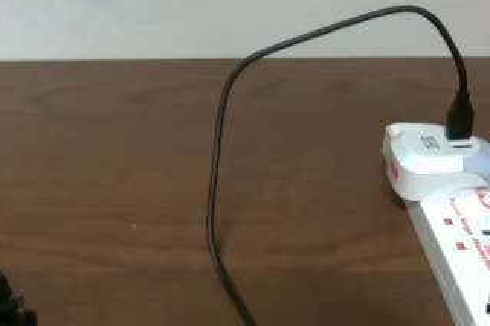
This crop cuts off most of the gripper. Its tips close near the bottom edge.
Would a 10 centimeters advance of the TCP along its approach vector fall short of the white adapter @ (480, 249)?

yes

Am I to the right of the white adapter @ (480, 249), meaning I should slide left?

no

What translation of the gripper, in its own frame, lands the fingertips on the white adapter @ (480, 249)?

13.4 centimeters to the right, 11.4 centimeters down and 16.9 centimeters forward

